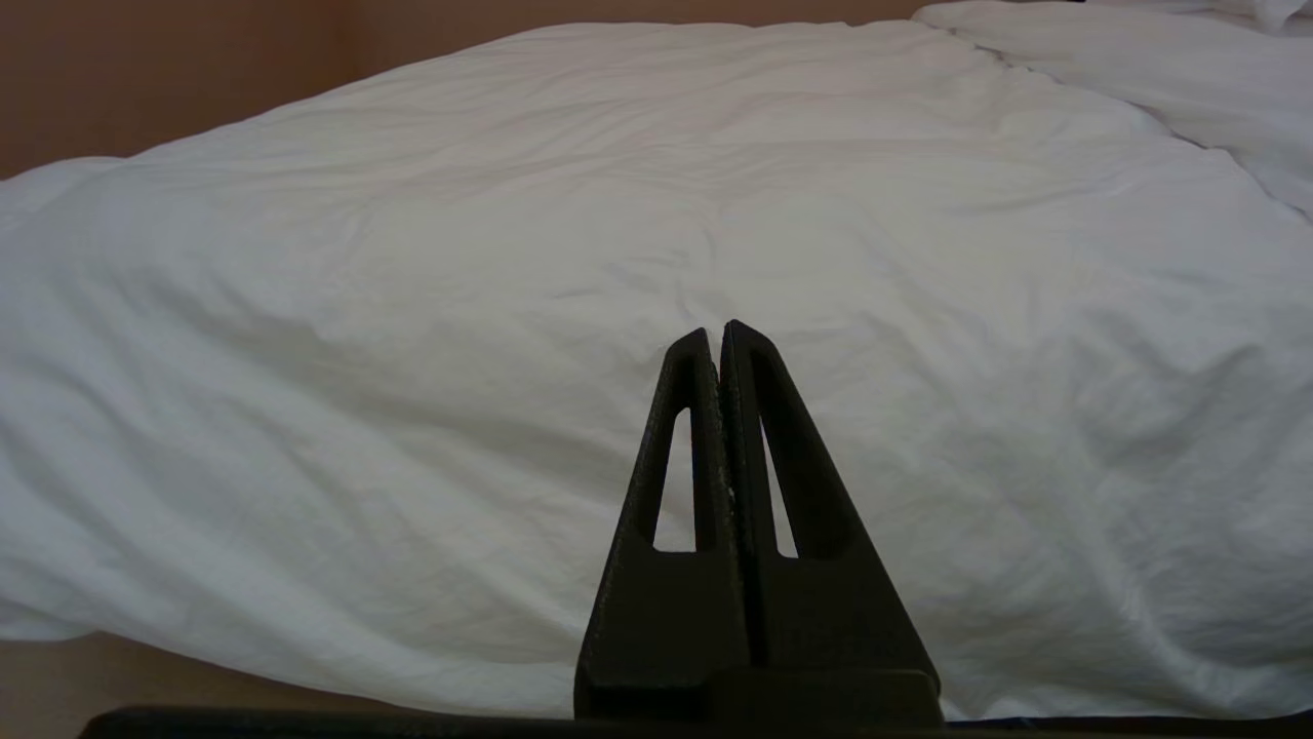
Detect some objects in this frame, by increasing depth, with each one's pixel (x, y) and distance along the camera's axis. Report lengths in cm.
1. white duvet: [348, 389]; 49.4 cm
2. white pillow: [1245, 92]; 63.9 cm

